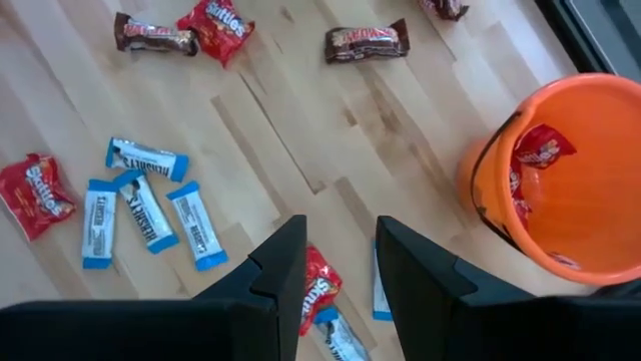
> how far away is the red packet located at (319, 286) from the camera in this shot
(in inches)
13.9 in from the camera.
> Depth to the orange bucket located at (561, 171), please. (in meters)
About 0.357 m.
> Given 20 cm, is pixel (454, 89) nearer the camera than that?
No.
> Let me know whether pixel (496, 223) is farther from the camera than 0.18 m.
Yes.
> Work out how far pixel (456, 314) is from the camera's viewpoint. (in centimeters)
Pixel (456, 314) sits about 6.0 cm away.
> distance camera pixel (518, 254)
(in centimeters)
Maybe 38.4 cm.
